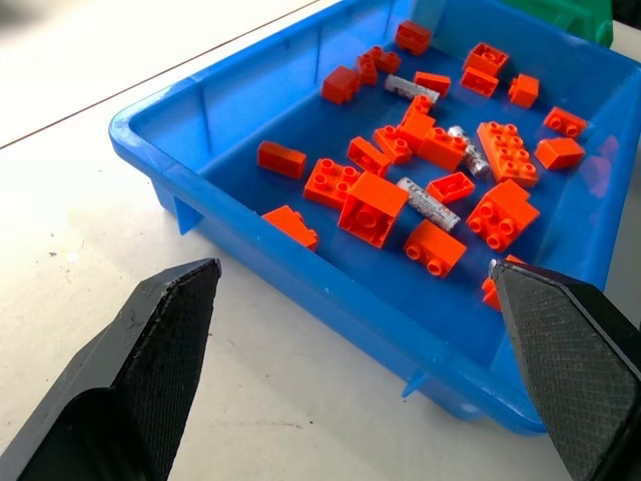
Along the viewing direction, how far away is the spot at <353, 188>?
0.217 meters
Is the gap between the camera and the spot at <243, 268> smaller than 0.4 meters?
Yes
